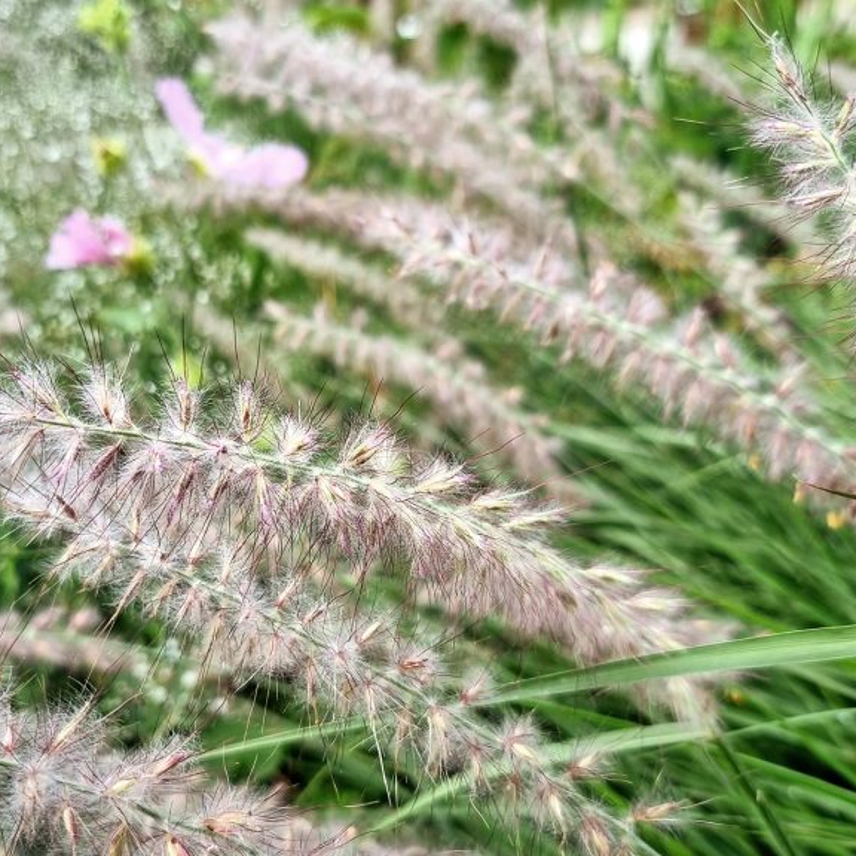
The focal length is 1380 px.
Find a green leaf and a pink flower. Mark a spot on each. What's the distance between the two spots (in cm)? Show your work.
Green leaf: at (786, 653), depth ≈ 19.2 cm
Pink flower: at (226, 150), depth ≈ 41.5 cm
Gap in the image plane ≈ 14.9 cm
Depth gap = 41.5 - 19.2 = 22.3 cm
Straight-line distance = √(gap in the image plane² + depth gap²) = √(14.9² + 22.3²) = 26.8 cm
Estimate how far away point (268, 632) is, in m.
0.21
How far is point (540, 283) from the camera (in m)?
0.27
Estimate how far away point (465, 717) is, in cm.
20.7
